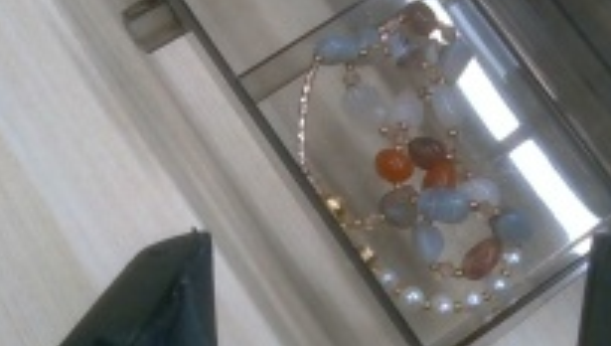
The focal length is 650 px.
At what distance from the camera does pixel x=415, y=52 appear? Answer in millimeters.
About 158 mm.
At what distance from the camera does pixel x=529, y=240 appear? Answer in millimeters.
About 143 mm.
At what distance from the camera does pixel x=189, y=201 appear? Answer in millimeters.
About 181 mm.
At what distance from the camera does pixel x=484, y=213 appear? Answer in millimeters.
About 141 mm.
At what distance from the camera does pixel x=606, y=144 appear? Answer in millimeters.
About 196 mm.
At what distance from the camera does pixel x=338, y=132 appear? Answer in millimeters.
About 153 mm.
